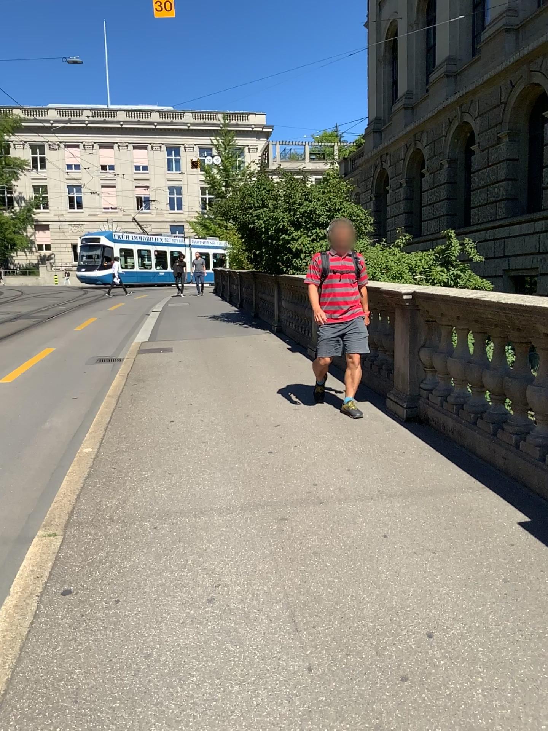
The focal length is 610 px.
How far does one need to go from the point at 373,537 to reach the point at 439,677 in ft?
3.26

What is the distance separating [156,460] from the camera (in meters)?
4.09

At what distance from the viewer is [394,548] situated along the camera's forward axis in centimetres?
283

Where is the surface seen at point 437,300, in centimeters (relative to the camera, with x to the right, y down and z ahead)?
(114, -45, 428)

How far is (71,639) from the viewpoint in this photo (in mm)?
2252

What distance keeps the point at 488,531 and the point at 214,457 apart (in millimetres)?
1910

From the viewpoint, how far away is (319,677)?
6.57ft

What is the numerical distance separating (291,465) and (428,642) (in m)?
1.93

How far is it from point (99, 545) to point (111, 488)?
696mm

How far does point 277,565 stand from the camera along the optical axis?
2.73 metres

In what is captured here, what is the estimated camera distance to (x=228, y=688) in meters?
1.98

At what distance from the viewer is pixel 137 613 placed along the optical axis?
2.38 m

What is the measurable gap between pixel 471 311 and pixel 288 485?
164cm

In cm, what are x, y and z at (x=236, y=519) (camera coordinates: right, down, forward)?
(-20, 83, 322)

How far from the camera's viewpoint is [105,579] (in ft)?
8.68

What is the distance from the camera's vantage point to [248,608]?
2402mm

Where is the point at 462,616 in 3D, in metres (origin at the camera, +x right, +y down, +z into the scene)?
(0.71, 0.95, 2.29)
